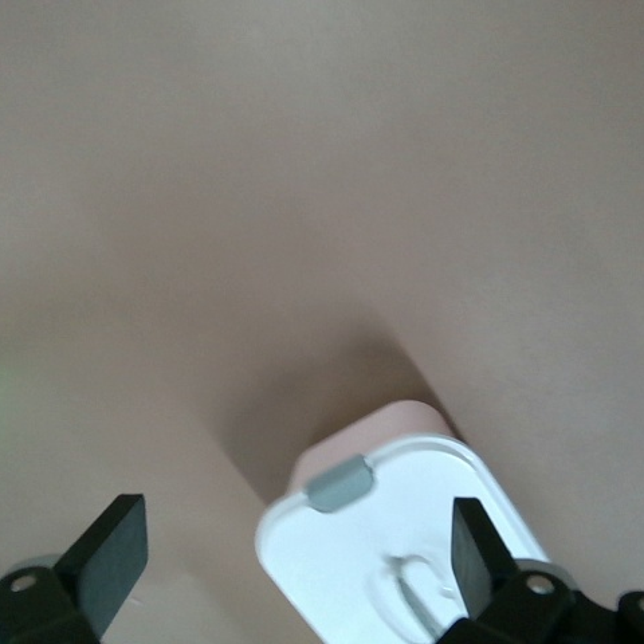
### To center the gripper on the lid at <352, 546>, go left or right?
Right.

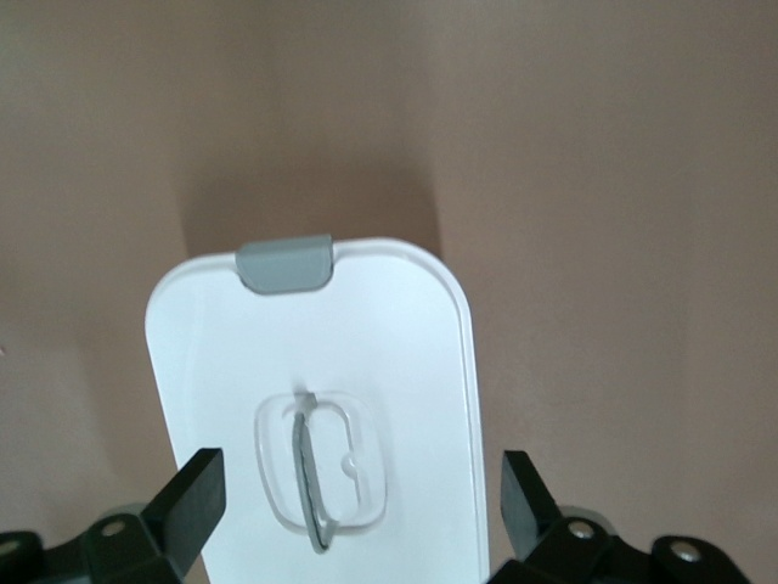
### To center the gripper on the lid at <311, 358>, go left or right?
Left.

